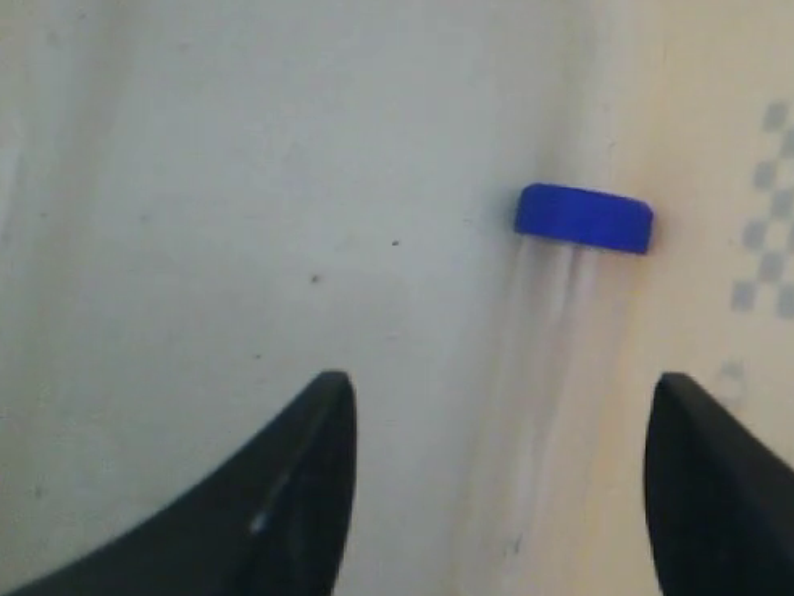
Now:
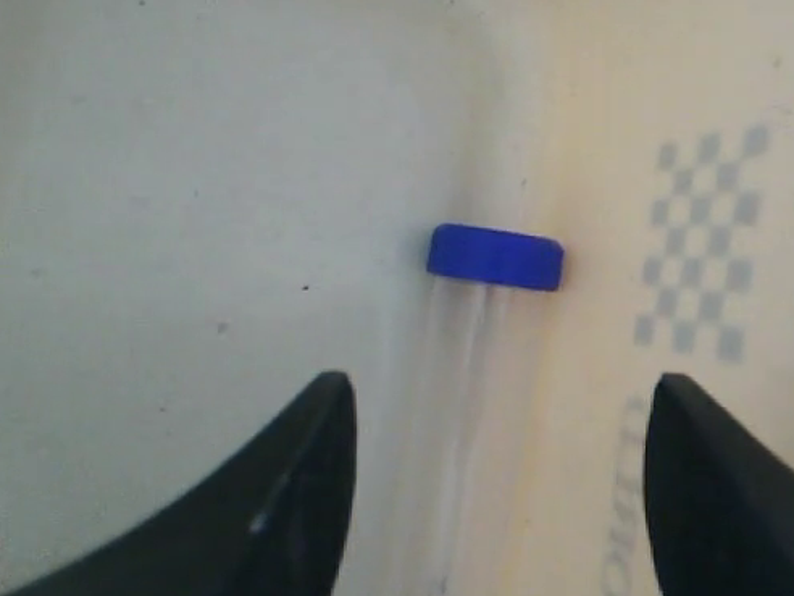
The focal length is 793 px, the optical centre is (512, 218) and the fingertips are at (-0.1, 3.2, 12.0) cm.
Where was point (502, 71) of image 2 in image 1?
[595, 28]
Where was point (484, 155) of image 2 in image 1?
[573, 114]
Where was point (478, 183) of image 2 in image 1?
[567, 142]
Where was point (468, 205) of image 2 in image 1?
[556, 165]
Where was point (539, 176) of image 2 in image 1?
[630, 136]
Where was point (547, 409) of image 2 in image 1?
[636, 373]
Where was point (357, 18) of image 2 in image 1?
out of view
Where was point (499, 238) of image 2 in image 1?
[589, 198]
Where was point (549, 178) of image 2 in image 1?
[640, 138]
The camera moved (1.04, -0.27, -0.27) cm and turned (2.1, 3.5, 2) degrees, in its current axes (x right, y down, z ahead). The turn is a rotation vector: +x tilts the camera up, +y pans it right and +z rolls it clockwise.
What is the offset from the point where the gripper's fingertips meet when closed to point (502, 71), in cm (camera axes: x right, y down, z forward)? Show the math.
In image 1: (595, 28)
Lens distortion: small
With the camera's turn undone = (595, 28) rotated by (-2.1, -3.5, -2) degrees = (540, 57)
Disparity in x = 540 − 502 = 38 px
Pixels from centre = 540 − 512 = 28 px
Depth = (focal length × move right − pixels from centre × move ahead) ÷ disparity = (793 × 1.04 − 28 × (-0.27)) ÷ 38 = (824.72 − (-7.56)) ÷ 38 = 832.28 ÷ 38 = 21.9 cm
Right of the camera = (x − centre x) × depth ÷ focal length = (502 − 512) × 21.9 ÷ 793 = -0.3 cm
Down from the camera = (y − centre y) × depth ÷ focal length = (71 − 218) × 21.9 ÷ 793 = -4.1 cm
Offset = (right, down, depth) − fingertips = (-0.3, -4.1, 21.9) − (-0.1, 3.2, 12.0) = (-0.2, -7.3, 9.9) cm
Between the fingers? no
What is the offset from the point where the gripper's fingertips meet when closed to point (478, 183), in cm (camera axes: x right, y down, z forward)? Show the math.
In image 1: (567, 142)
Lens distortion: small
With the camera's turn undone = (567, 142) rotated by (-2.1, -3.5, -2) degrees = (516, 170)
Disparity in x = 516 − 478 = 38 px
Pixels from centre = 516 − 512 = 4 px
Depth = (focal length × move right − pixels from centre × move ahead) ÷ disparity = (793 × 1.04 − 4 × (-0.27)) ÷ 38 = (824.72 − (-1.08)) ÷ 38 = 825.8 ÷ 38 = 21.7 cm
Right of the camera = (x − centre x) × depth ÷ focal length = (478 − 512) × 21.7 ÷ 793 = -0.9 cm
Down from the camera = (y − centre y) × depth ÷ focal length = (183 − 218) × 21.7 ÷ 793 = -1.0 cm
Offset = (right, down, depth) − fingertips = (-0.9, -1.0, 21.7) − (-0.1, 3.2, 12.0) = (-0.8, -4.2, 9.7) cm
Between the fingers? no
